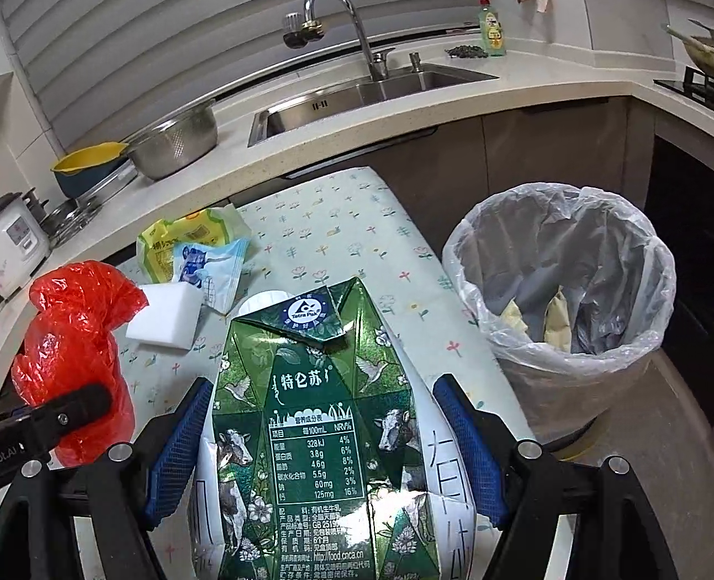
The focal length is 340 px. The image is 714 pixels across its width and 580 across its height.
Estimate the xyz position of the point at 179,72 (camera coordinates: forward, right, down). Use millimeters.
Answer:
(844, -561, -722)

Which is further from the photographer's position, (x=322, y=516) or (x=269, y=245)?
(x=269, y=245)

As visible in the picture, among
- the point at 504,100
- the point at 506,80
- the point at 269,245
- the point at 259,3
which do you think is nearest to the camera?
the point at 269,245

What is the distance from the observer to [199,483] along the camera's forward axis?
0.261 ft

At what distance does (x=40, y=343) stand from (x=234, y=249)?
256 mm

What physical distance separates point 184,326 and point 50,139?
1.191 metres

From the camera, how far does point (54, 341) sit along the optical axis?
125 mm

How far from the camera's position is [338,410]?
89mm

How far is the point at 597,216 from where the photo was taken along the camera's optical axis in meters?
0.334

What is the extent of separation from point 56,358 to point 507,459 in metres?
0.198

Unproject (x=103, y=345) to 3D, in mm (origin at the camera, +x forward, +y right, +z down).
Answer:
(154, -143, 31)

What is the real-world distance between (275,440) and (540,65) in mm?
1037

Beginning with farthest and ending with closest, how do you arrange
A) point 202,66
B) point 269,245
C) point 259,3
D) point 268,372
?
point 202,66 → point 259,3 → point 269,245 → point 268,372

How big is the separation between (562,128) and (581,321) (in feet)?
1.528

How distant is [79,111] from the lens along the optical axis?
2.577 ft

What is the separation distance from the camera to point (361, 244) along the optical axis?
0.387 meters

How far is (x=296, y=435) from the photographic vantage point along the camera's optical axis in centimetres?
8.6

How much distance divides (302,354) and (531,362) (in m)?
0.208

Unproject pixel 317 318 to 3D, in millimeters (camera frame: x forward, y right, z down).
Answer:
(104, -12, 9)

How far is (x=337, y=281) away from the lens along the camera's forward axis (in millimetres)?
351

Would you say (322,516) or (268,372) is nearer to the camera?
(322,516)

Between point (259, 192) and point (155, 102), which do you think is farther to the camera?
point (155, 102)

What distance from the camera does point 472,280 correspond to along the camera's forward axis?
1.314 feet
